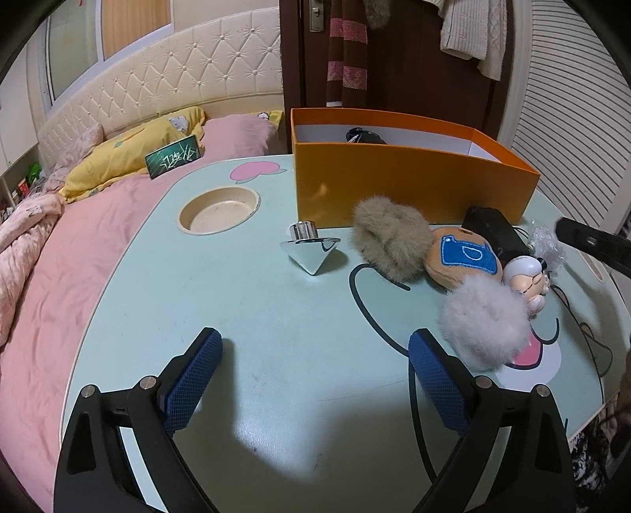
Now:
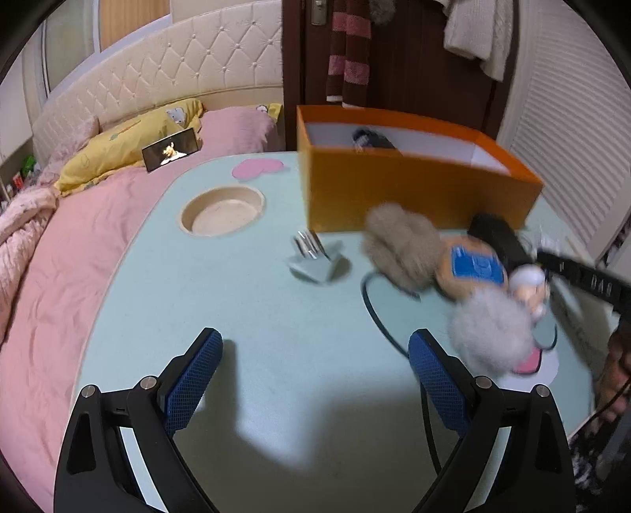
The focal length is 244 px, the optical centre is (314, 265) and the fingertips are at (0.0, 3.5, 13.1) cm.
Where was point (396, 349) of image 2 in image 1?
[386, 342]
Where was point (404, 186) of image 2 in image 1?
[397, 181]
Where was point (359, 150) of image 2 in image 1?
[344, 143]
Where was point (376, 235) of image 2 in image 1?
[364, 226]
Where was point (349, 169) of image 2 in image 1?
[335, 161]
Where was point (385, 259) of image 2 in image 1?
[374, 250]
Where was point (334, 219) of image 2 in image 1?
[326, 214]
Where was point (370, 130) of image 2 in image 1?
[362, 129]
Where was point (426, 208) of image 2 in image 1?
[419, 202]
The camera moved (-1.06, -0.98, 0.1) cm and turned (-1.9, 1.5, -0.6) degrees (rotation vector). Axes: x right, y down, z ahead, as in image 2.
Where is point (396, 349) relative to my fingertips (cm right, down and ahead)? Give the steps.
Match in image 1: (386, 342)
Lens distortion: too large to triangulate
Estimated depth ≈ 11.9 cm
Right of the camera ≈ 4.4 cm
Down from the camera ≈ 4.5 cm
From the fingertips = (right, down, depth) − fingertips = (4.4, 4.5, 11.9) − (0.0, 3.5, 13.1) = (4.4, 1.0, -1.2) cm
Would the fingertips close on that exact spot? maybe
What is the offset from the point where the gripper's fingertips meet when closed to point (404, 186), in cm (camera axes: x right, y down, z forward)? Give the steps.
Match in image 1: (397, 181)
Lens distortion: too large to triangulate
Estimated depth ≈ 14.8 cm
Right of the camera ≈ 6.0 cm
Down from the camera ≈ -5.3 cm
From the fingertips = (right, down, depth) − fingertips = (6.0, -5.3, 14.8) − (0.0, 3.5, 13.1) = (6.0, -8.8, 1.7) cm
Would the fingertips close on that exact spot? no
